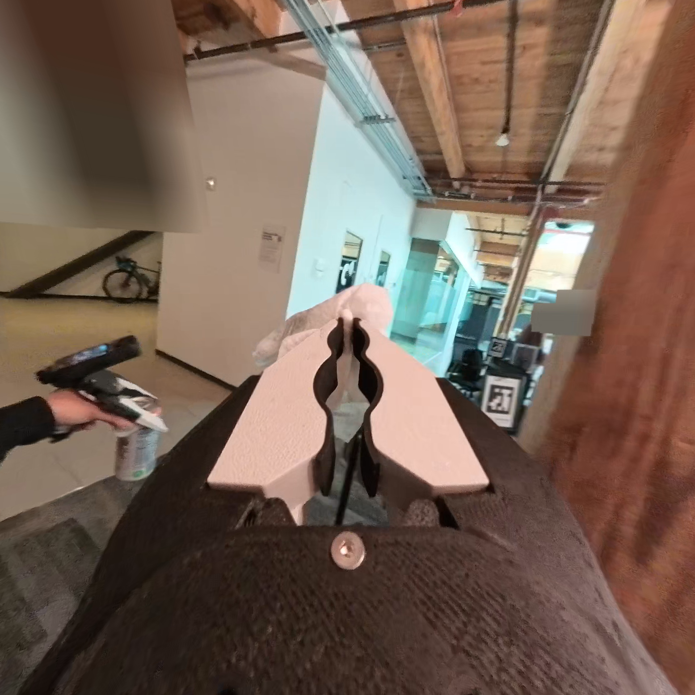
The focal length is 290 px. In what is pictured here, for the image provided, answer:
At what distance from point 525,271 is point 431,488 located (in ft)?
17.035

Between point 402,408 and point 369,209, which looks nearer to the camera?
point 402,408

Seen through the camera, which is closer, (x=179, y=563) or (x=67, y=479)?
(x=179, y=563)

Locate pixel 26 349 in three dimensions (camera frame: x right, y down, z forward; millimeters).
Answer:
(-3448, 21, 3136)

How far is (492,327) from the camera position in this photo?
4958 mm

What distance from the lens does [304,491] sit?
0.235ft

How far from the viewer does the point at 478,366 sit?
3910 millimetres

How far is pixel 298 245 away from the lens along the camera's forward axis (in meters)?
2.645

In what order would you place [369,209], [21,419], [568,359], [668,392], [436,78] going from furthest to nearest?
[369,209] → [436,78] → [21,419] → [568,359] → [668,392]

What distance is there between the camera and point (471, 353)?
3.923m

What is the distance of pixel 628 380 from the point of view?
0.876ft

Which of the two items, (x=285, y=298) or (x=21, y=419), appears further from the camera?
(x=285, y=298)

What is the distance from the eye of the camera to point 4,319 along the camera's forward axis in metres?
3.838

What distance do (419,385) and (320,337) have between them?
0.144 feet

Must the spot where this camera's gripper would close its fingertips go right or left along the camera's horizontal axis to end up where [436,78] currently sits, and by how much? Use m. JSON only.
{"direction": "right", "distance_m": 0.793}

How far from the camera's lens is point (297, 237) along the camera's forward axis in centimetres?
263.3

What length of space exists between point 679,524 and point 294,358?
0.375 metres

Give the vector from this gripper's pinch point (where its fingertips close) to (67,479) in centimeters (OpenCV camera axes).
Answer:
(-158.7, 76.4, 150.0)

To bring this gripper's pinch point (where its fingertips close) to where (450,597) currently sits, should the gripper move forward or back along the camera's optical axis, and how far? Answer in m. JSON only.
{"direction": "back", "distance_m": 0.108}

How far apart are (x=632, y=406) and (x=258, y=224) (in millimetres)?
3032

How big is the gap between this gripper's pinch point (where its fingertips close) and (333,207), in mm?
3118

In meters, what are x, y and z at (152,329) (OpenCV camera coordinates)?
(-3.211, -0.289, 4.795)

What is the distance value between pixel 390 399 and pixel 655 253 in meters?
0.321

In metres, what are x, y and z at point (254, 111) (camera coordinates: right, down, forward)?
(-0.850, -2.160, 2.670)

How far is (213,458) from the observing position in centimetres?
6.9

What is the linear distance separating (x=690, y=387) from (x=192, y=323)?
12.486 feet

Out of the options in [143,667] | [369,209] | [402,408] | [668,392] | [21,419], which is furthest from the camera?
[369,209]
